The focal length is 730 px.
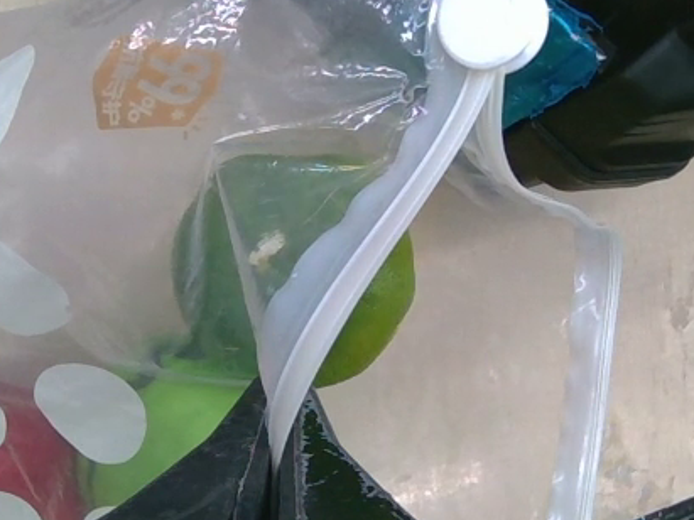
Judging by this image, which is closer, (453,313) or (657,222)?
(453,313)

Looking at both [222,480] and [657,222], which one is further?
[657,222]

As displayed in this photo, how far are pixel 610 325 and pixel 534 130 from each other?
0.581 feet

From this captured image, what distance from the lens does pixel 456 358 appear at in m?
0.39

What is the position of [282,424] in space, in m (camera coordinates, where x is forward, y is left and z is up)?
(0.111, 0.010, -0.025)

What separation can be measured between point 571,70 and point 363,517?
0.729ft

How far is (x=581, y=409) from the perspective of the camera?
0.41 meters

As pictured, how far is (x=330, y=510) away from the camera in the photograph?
8.1 centimetres

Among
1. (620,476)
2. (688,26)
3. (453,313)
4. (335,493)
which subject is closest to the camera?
(335,493)

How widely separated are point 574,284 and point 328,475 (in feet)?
1.17

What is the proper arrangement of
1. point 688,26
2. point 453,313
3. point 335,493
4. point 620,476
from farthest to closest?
point 620,476, point 453,313, point 688,26, point 335,493

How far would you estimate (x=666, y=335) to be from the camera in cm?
44.4

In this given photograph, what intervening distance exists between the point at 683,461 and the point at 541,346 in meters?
0.12

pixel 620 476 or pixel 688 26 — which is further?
pixel 620 476

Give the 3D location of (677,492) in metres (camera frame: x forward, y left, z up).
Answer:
(0.432, -0.195, -0.137)

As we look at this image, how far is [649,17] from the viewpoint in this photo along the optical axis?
0.25m

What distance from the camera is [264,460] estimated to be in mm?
98

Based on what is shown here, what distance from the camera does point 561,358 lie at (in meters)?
0.41

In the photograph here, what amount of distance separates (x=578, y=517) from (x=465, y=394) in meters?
0.10

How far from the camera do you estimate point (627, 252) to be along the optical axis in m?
0.44

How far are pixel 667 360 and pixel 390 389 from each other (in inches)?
7.24

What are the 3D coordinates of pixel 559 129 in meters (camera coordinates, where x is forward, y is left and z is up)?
(0.288, -0.083, 0.051)

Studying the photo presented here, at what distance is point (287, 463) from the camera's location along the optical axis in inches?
3.80
